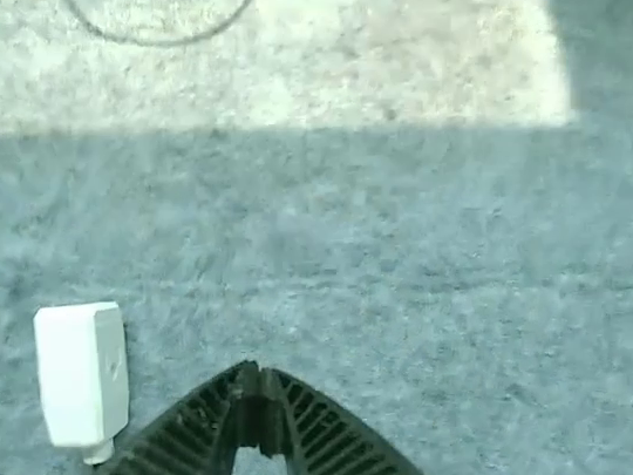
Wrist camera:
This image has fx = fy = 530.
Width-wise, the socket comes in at 3.1 centimetres.
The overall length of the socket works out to 5.8 centimetres.
